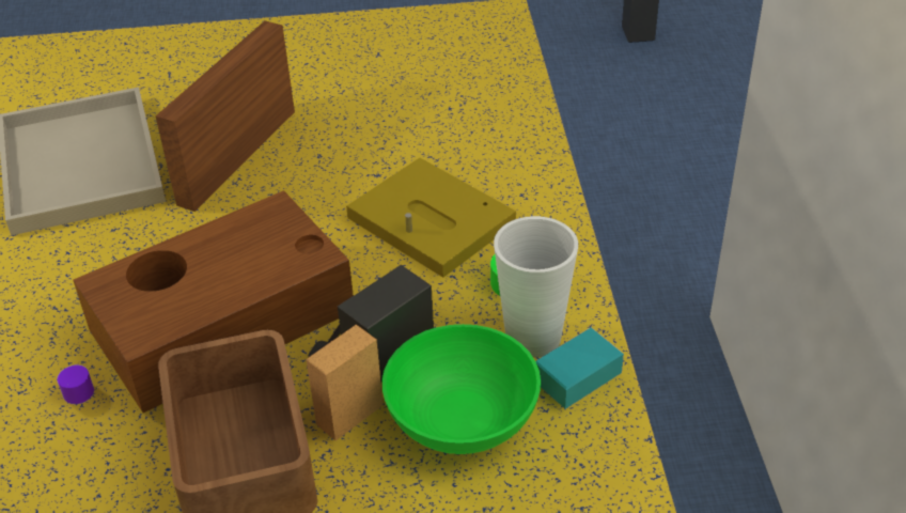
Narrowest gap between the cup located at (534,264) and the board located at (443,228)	8.5 cm
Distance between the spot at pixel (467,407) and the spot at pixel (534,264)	13.6 cm
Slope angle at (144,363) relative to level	90 deg
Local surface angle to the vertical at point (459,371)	51 deg
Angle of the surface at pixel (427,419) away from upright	85 deg
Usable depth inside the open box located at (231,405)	5.3 cm
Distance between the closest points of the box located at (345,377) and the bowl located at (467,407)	0.4 cm
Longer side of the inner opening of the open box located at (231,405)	13.3 cm
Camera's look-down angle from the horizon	42 deg
